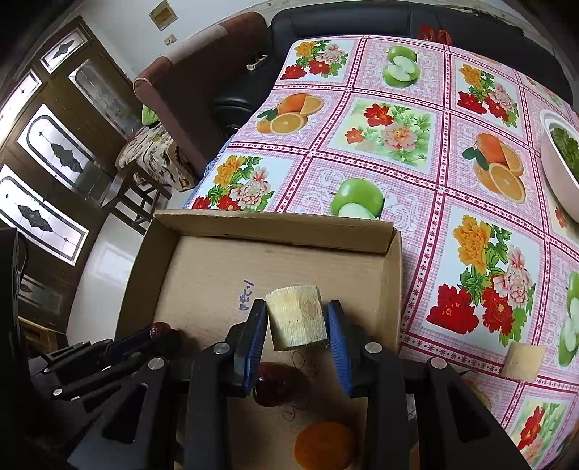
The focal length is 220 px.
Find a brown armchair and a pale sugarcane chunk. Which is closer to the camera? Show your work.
Brown armchair: at (180, 85), depth ≈ 75.7 cm
Pale sugarcane chunk: at (296, 317), depth ≈ 10.8 cm
Compare the depths: 10.8 < 75.7
Closer to the camera: pale sugarcane chunk
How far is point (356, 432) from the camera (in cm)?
10.2
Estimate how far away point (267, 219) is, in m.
0.143
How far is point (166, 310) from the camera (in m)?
0.176
